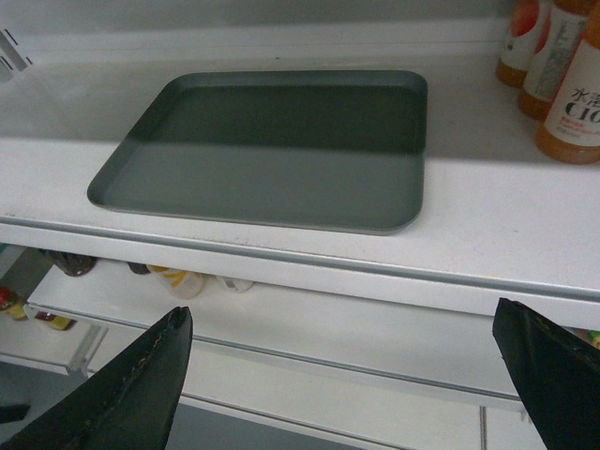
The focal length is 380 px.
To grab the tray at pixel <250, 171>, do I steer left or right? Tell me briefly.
That's left.

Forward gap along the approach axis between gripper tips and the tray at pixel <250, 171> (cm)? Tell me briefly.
Looks like 30.0 centimetres.

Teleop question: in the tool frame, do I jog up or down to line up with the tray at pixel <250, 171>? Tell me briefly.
Shift down.

